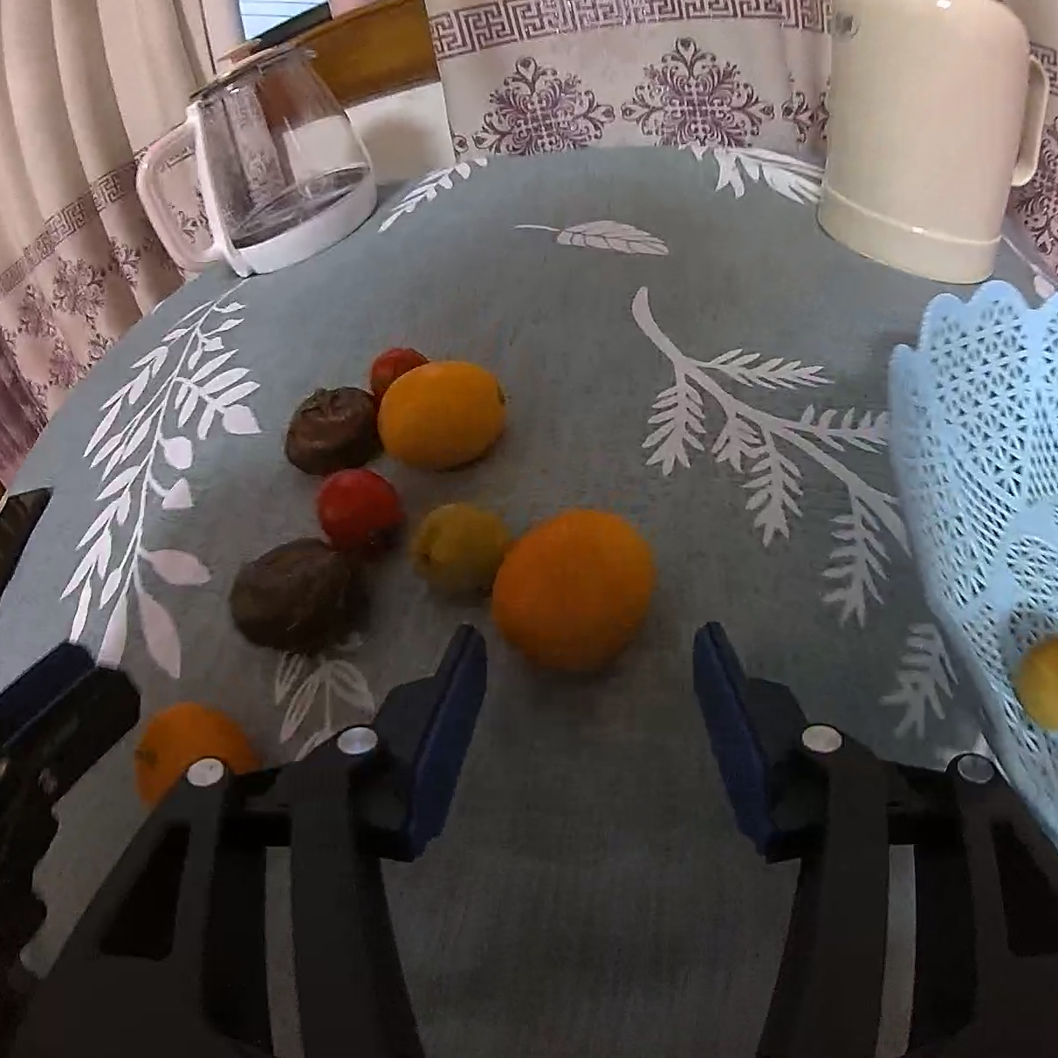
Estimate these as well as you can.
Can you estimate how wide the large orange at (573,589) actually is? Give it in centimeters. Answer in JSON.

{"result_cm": 3.6}

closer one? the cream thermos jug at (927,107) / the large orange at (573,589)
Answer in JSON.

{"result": "large orange"}

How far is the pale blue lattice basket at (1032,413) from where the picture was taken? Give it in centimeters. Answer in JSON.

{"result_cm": 14.8}

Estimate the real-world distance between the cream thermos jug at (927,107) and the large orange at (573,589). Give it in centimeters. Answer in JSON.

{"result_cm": 29.2}

